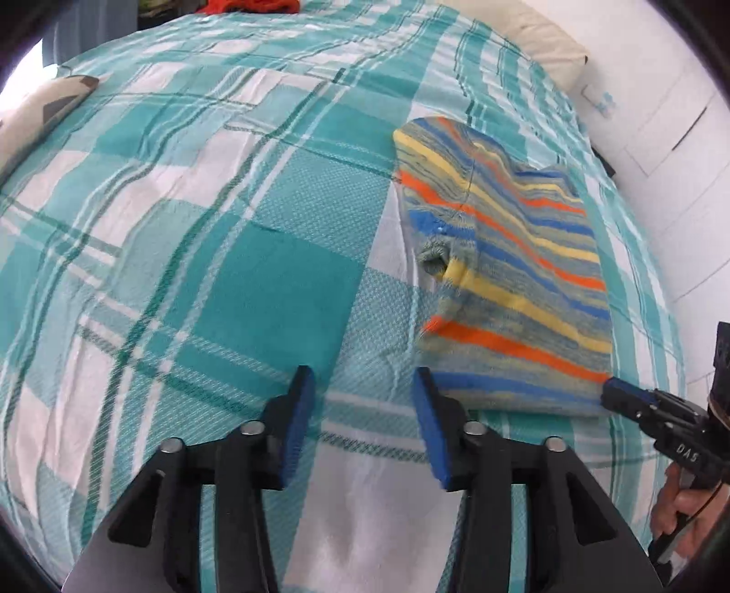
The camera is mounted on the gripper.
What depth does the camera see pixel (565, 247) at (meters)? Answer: 0.204 m.
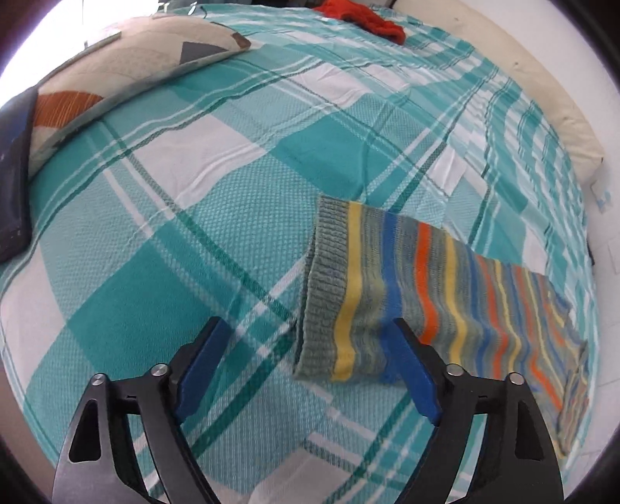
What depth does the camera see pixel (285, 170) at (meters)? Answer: 0.147 m.
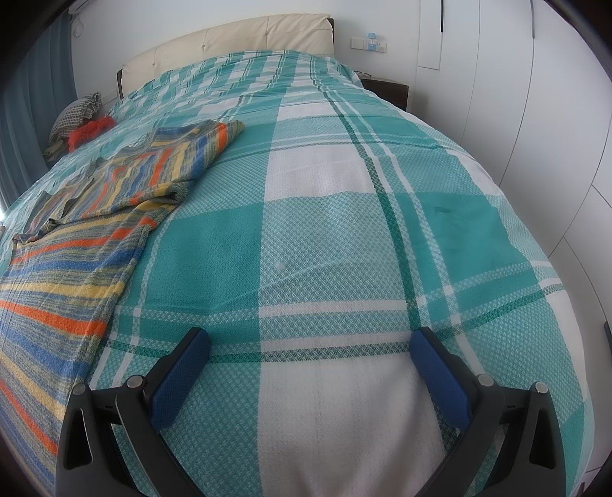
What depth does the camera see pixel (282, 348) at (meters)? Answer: 0.086 m.
